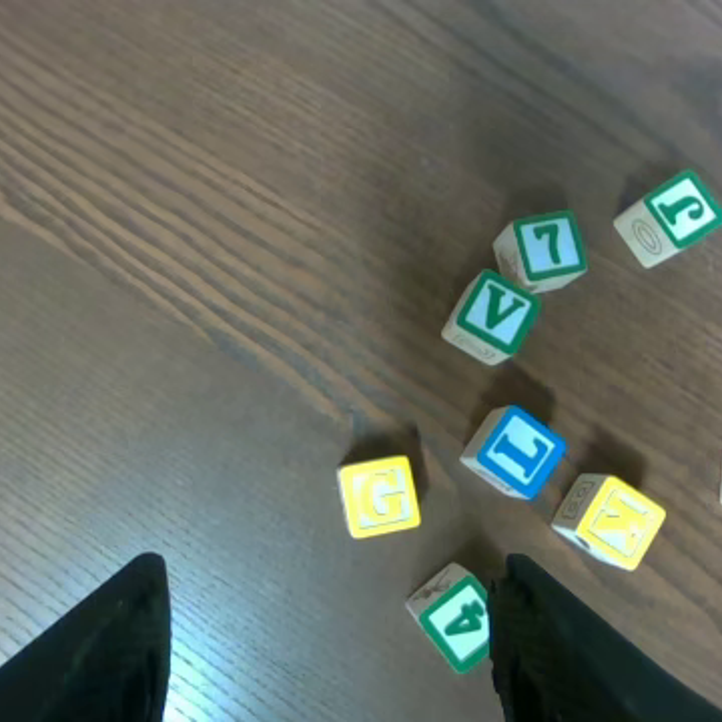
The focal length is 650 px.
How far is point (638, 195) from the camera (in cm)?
33.2
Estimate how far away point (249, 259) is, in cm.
31.9
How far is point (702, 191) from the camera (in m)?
0.301
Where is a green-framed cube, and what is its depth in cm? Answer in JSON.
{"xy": [542, 253], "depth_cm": 29.4}
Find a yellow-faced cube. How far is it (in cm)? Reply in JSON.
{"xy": [376, 482], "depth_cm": 27.6}
